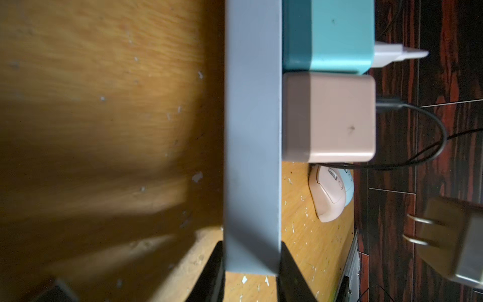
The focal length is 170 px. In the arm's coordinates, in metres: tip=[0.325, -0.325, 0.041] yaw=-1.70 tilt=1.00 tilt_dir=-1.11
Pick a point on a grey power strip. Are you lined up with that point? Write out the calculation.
Grey power strip: pixel (252, 219)
Going straight down, the gripper lands at: (216, 235)
Gap right in the picture ≈ -0.012 m, after correcting for the viewing angle (in raw pixels, the point is right of the landing spot)
Gap up in the picture ≈ 0.021 m
Picture right, in the arm's axes = (cos(yaw), sin(yaw)) = (cos(-1.70), sin(-1.70)) = (-0.129, -0.992)
Picture up, in the arm's axes = (-sin(yaw), cos(yaw)) = (0.992, -0.129)
Move = gap right * picture right + gap up * picture up = -0.012 * (-0.129, -0.992) + 0.021 * (0.992, -0.129) = (0.022, 0.009) m
Goal = tip + move = (0.325, -0.325) + (0.022, 0.009) = (0.347, -0.316) m
Length of the move = sqrt(0.022^2 + 0.009^2) = 0.024 m
Lined up (within 0.02 m)? 0.024 >= 0.02, so no
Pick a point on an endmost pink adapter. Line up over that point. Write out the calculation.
Endmost pink adapter: pixel (329, 102)
Going straight down, the gripper lands at: (216, 235)
Gap right in the picture ≈ 0.016 m
Gap up in the picture ≈ 0.074 m
Picture right, in the arm's axes = (cos(yaw), sin(yaw)) = (cos(-1.70), sin(-1.70)) = (-0.129, -0.992)
Picture up, in the arm's axes = (-sin(yaw), cos(yaw)) = (0.992, -0.129)
Move = gap right * picture right + gap up * picture up = 0.016 * (-0.129, -0.992) + 0.074 * (0.992, -0.129) = (0.071, -0.025) m
Goal = tip + move = (0.325, -0.325) + (0.071, -0.025) = (0.396, -0.350) m
Length of the move = sqrt(0.071^2 + (-0.025)^2) = 0.075 m
Lined up already (within 0.02 m)? 0.075 >= 0.02, so no
